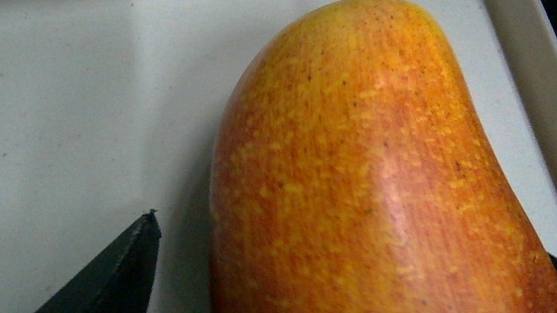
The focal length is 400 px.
Input: In this image, how far are the gripper's fingertips from the mango?
Options: 0.045 metres | 0.023 metres | 0.088 metres
Output: 0.045 metres
